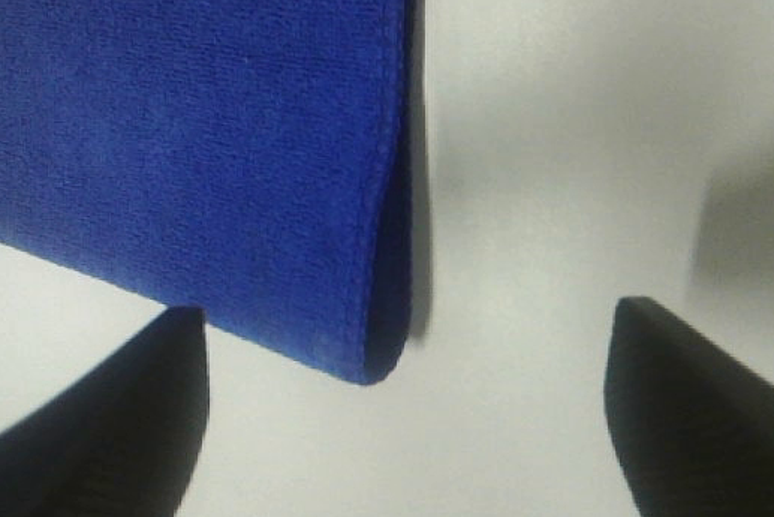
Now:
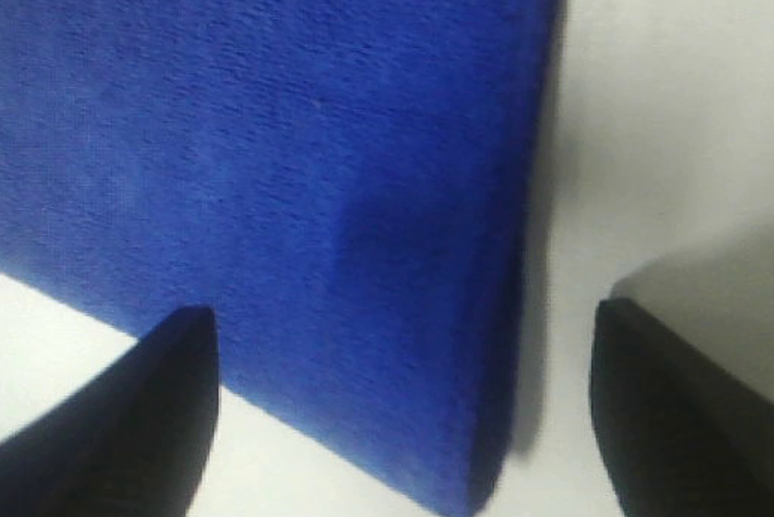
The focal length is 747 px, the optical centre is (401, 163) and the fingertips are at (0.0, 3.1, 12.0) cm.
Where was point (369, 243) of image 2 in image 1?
[289, 171]
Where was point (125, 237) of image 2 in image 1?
[97, 194]
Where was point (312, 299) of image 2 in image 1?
[245, 224]
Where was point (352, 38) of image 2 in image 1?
[270, 3]
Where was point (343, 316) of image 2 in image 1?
[268, 234]
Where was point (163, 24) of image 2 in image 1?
[125, 8]
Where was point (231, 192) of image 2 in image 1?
[182, 143]
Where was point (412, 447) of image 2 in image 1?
[320, 327]
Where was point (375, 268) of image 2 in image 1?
[293, 191]
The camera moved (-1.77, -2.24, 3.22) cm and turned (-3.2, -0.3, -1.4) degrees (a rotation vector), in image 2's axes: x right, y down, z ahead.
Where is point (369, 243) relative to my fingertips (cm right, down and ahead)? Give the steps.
In image 1: (289, 171)
Lens distortion: small
Corrected for the turn = (289, 171) rotated by (3.2, 0.3, 1.4) degrees = (293, 127)
Shift in y = 127 − 243 = -116 px
Pixels from centre = 127 − 163 = -36 px
Depth = (focal length × move down − pixels from centre × move ahead) ÷ shift = (747 × (-2.24) − (-36) × 3.22) ÷ (-116) = (-1673.28 − (-115.92)) ÷ (-116) = -1557.36 ÷ (-116) = 13.4 cm
Right of the camera = (x − centre x) × depth ÷ focal length = (369 − 401) × 13.4 ÷ 747 = -0.6 cm
Down from the camera = (y − centre y) × depth ÷ focal length = (243 − 163) × 13.4 ÷ 747 = 1.4 cm
From the fingertips = (right, down, depth) − fingertips = (-0.6, 1.4, 13.4) − (0.0, 3.1, 12.0) = (-0.6, -1.7, 1.4) cm
Between the fingers? no
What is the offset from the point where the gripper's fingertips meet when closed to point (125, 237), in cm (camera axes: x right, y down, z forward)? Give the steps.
In image 1: (97, 194)
Lens distortion: small
Corrected for the turn = (97, 194) rotated by (3.2, 0.3, 1.4) degrees = (102, 145)
Shift in y = 145 − 237 = -92 px
Pixels from centre = 145 − 163 = -18 px
Depth = (focal length × move down − pixels from centre × move ahead) ÷ shift = (747 × (-2.24) − (-18) × 3.22) ÷ (-92) = (-1673.28 − (-57.96)) ÷ (-92) = -1615.32 ÷ (-92) = 17.6 cm
Right of the camera = (x − centre x) × depth ÷ focal length = (125 − 401) × 17.6 ÷ 747 = -6.5 cm
Down from the camera = (y − centre y) × depth ÷ focal length = (237 − 163) × 17.6 ÷ 747 = 1.7 cm
From the fingertips = (right, down, depth) − fingertips = (-6.5, 1.7, 17.6) − (0.0, 3.1, 12.0) = (-6.5, -1.4, 5.6) cm
Between the fingers? no
